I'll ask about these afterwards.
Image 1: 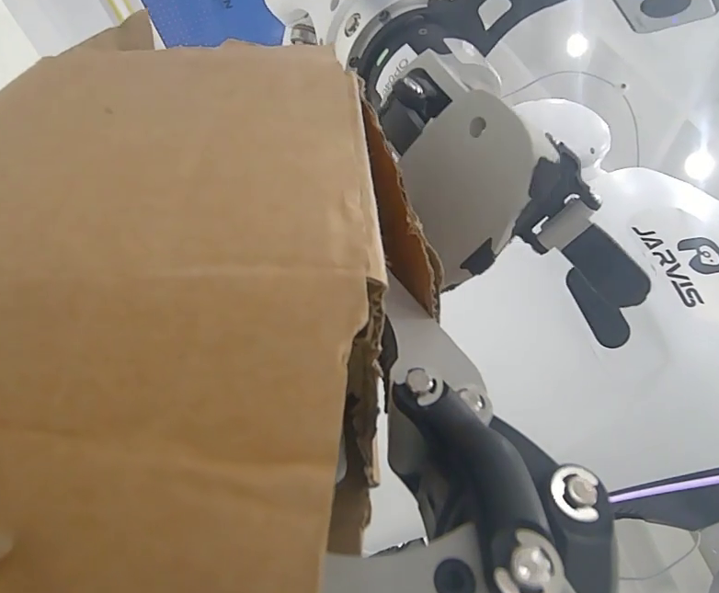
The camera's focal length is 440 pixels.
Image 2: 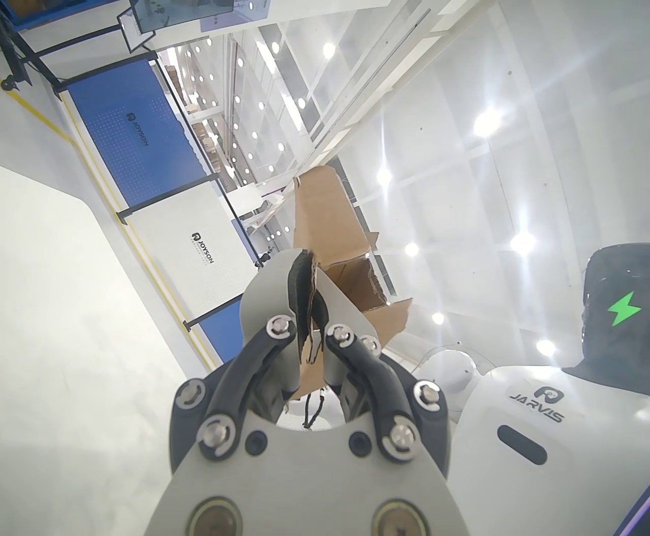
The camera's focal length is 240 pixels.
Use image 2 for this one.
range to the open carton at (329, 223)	137 mm
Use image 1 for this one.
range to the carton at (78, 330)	62 mm
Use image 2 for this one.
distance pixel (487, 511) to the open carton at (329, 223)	432 mm
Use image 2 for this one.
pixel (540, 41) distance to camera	2245 mm
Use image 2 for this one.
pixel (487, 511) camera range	284 mm
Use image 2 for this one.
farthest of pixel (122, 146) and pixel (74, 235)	Pixel (122, 146)
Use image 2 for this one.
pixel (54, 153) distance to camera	1813 mm
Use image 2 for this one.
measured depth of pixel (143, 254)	2728 mm
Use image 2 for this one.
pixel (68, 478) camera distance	192 mm
